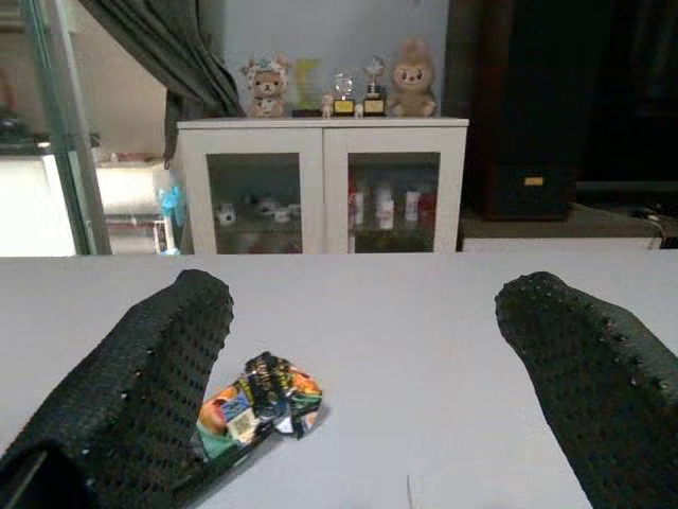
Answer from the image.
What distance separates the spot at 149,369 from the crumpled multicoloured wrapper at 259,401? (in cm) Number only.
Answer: 23.7
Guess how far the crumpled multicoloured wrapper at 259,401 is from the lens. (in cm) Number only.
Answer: 28.6
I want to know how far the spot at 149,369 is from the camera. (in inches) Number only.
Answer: 2.6
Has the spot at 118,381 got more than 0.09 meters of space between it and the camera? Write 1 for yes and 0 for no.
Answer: 0
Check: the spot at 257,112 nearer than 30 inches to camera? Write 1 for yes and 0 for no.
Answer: 0
